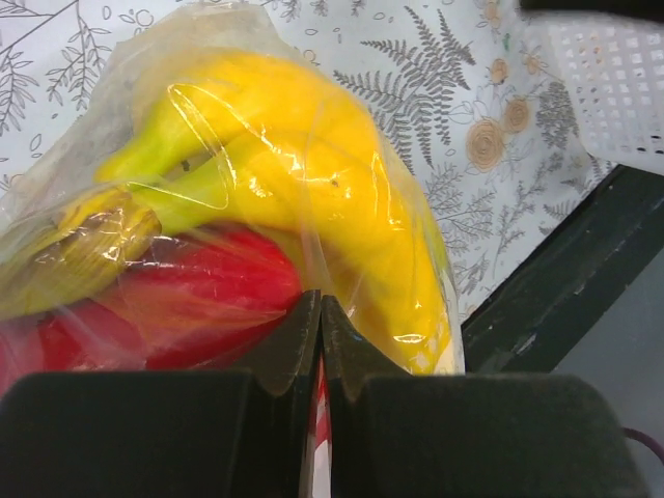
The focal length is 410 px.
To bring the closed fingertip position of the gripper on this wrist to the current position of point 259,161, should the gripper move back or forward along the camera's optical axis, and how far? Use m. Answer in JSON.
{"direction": "back", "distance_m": 0.022}

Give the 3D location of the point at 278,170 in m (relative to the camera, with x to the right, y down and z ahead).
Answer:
(-0.014, -0.026, 0.129)

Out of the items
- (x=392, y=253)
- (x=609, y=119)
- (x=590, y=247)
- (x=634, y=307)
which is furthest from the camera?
(x=634, y=307)

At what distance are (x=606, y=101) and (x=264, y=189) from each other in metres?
0.318

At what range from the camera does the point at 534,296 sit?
38.2 centimetres

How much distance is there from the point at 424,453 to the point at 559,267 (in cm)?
42.2

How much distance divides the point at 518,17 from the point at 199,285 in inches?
13.22

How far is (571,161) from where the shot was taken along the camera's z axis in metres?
0.370

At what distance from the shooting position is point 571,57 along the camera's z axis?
0.324m

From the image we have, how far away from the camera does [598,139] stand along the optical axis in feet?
1.129

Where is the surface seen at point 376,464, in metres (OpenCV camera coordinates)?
(0.004, 0.017, 0.033)

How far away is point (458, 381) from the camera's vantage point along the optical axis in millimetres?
33

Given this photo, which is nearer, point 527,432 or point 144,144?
point 527,432

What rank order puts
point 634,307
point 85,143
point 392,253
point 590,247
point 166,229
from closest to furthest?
1. point 166,229
2. point 392,253
3. point 85,143
4. point 590,247
5. point 634,307

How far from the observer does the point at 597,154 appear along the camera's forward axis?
0.358 m

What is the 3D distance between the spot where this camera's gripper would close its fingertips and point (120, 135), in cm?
12.8

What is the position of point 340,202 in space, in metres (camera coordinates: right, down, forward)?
(0.006, -0.017, 0.138)

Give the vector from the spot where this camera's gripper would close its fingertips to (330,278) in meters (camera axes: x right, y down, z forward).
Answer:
(0.004, -0.009, -0.003)

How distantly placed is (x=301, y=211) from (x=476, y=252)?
24.6cm

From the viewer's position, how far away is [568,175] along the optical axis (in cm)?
37.1

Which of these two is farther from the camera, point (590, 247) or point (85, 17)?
point (590, 247)

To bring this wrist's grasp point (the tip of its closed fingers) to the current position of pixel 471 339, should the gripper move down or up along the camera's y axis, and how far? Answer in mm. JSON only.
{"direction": "down", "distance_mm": 59}

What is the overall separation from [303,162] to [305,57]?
0.150 meters

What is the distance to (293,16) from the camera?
0.801 ft

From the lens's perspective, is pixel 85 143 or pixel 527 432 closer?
pixel 527 432

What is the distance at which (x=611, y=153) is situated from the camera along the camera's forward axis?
1.113 feet

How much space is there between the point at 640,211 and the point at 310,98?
0.447 m
